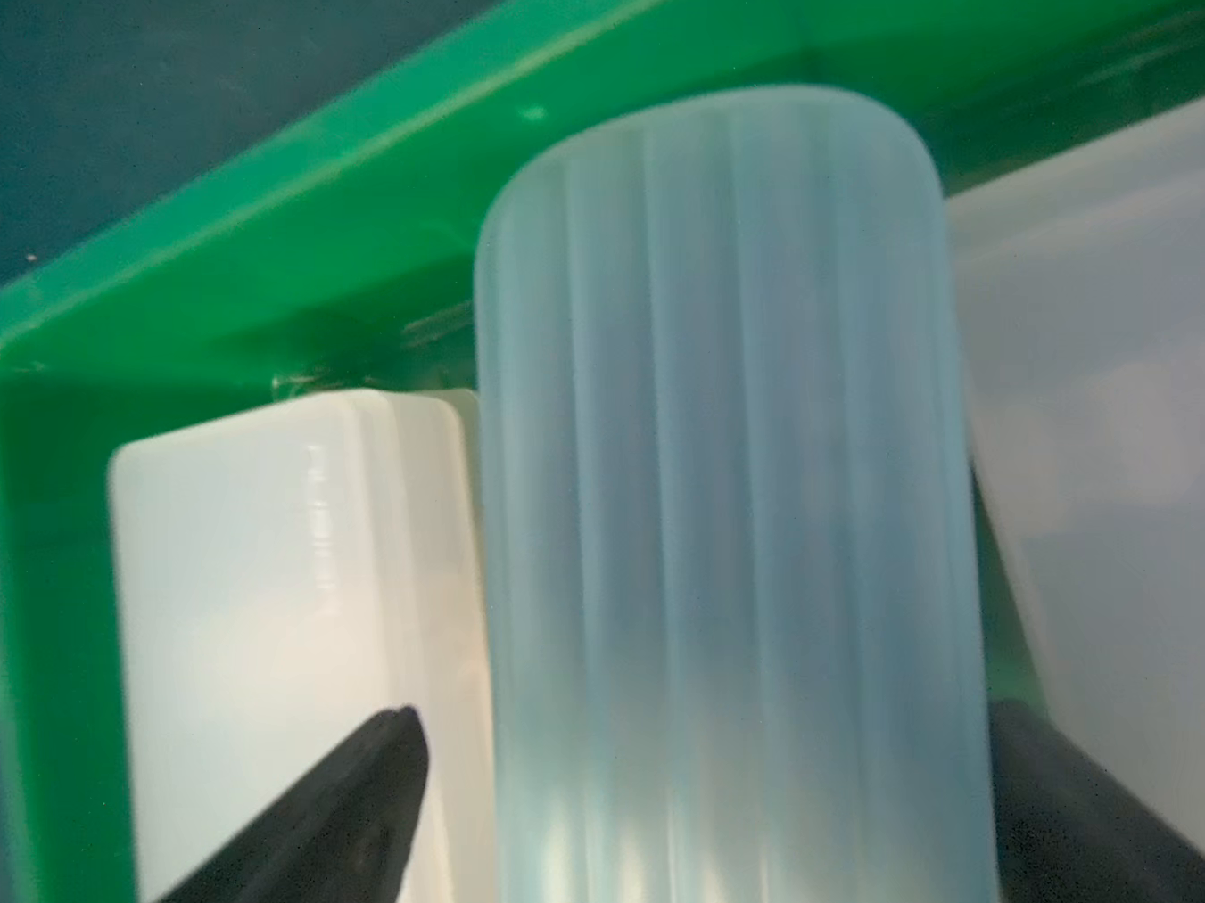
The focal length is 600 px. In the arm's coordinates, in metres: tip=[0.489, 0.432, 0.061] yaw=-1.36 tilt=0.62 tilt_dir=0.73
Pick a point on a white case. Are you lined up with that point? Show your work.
White case: at (273, 570)
Going straight down, the gripper lands at: (748, 673)
Offset right in the image ≈ -0.073 m
Offset up in the image ≈ 0.026 m
Image right, in the arm's axes = (cos(yaw), sin(yaw)) = (cos(-1.36), sin(-1.36)) = (0.209, -0.978)
Image up, in the arm's axes = (-sin(yaw), cos(yaw)) = (0.978, 0.209)
Move = offset right × image right + offset up × image up = -0.073 × (0.209, -0.978) + 0.026 × (0.978, 0.209) = (0.010, 0.077) m
Target = tip + move = (0.489, 0.432) + (0.010, 0.077) = (0.499, 0.509) m
Length of the move = √(0.010² + 0.077²) = 0.078 m
Lined up (within 0.02 m)? 0.078 ≥ 0.02, so no
